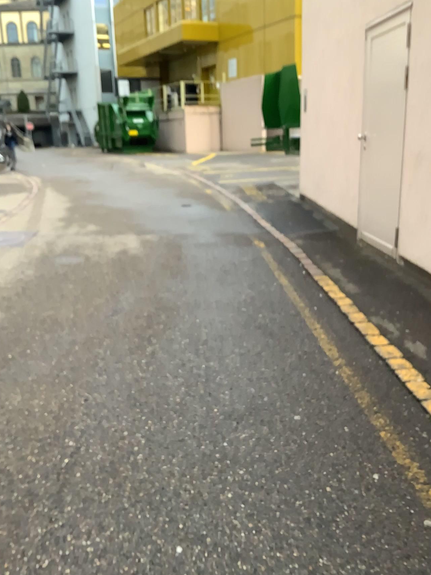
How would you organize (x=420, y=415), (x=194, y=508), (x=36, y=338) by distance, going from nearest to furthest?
1. (x=194, y=508)
2. (x=420, y=415)
3. (x=36, y=338)

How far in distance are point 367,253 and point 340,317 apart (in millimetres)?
1466

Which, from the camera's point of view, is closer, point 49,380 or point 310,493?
point 310,493

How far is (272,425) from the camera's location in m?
2.47

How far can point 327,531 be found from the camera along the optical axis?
186 centimetres

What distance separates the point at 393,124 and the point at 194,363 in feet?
9.79

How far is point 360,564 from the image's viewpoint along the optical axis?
5.67 ft

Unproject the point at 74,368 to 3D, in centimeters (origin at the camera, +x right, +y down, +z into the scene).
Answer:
(-79, 45, 300)

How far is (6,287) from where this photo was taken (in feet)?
14.4

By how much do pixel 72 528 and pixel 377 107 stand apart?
14.6 ft

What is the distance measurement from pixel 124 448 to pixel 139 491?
0.92 feet

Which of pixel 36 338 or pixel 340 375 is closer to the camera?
pixel 340 375

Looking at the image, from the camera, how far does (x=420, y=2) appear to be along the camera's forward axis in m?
4.01

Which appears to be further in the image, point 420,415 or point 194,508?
point 420,415

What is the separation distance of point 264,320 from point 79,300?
55.3 inches

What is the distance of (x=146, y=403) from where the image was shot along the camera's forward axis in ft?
8.66

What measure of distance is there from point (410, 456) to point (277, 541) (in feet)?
2.53

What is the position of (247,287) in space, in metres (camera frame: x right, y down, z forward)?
(0.25, 0.00, 4.29)

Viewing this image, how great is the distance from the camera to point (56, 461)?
2195 mm

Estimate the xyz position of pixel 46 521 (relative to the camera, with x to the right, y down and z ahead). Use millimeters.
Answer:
(-582, 806, 1871)

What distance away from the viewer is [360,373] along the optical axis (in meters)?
2.97

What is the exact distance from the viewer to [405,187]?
441cm

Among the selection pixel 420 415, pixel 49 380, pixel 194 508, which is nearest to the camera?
pixel 194 508
